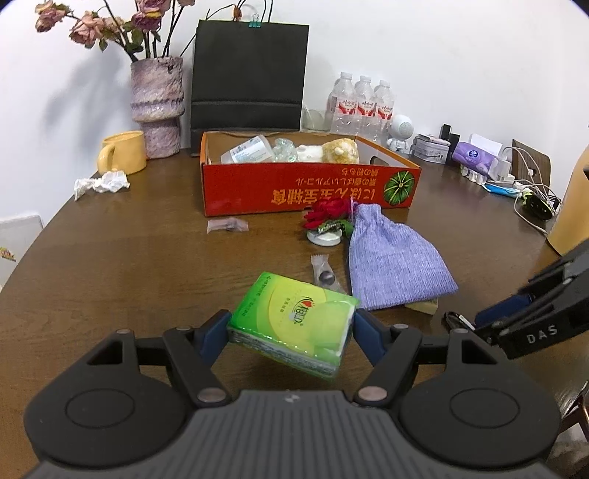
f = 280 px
In camera coordinates, the point at [105, 436] has a depth of 0.037 metres.
The camera is separated from the point at [354, 63] by 0.650 metres.
The distance separating the point at [109, 179] and the point at [84, 257] is roughly 0.226 metres.
From the viewpoint of this photo, the point at [273, 251] is 0.296 metres away.
Straight-line distance, the point at [273, 251] to the point at [182, 41]: 0.623 metres.
Relative to the camera, the point at [182, 41] sits at a depth of 0.508 metres.
The estimated distance from the point at [399, 94] to the point at [354, 63] is 0.185 metres.
